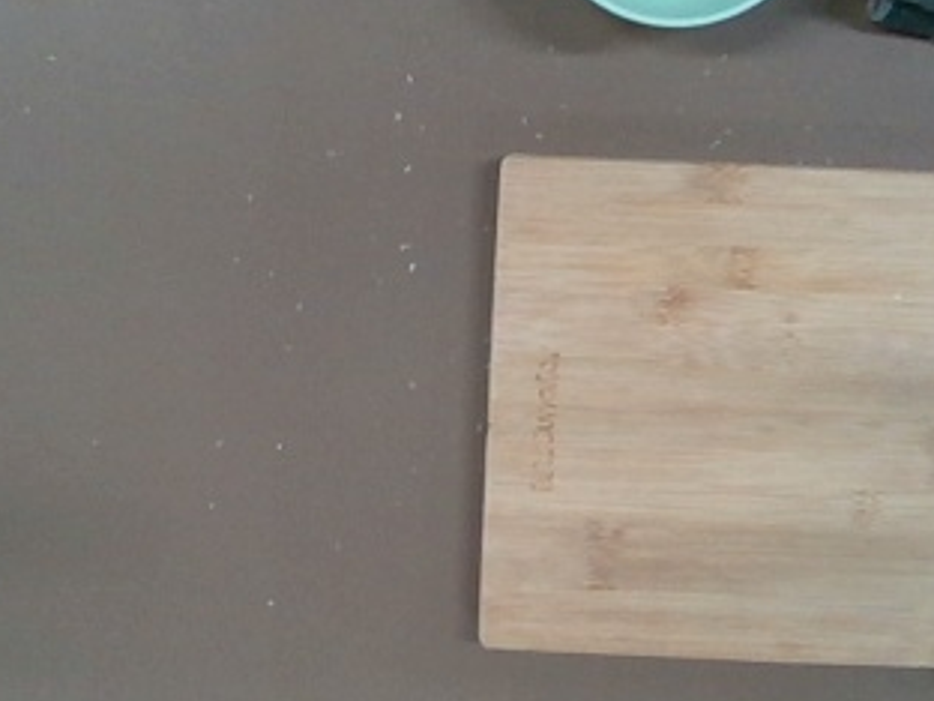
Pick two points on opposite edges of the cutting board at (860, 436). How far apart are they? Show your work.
Physical span ≈ 23.8 cm
Opposite edges: (851, 665), (871, 171)
Span in pixels = √((871 - 851)² + (665 - 171)²) = 494 px
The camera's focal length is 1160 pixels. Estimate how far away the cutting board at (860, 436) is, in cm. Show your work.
Distance = focal length × physical span / span in pixels = 1160 × 23.8 / 494 = 55.9 cm
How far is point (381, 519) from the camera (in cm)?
56.8
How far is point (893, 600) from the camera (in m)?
0.56
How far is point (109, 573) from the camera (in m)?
0.58
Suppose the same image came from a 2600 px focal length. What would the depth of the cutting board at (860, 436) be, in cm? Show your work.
Distance = focal length × physical span / span in pixels = 2600 × 23.8 / 494 = 125.3 cm
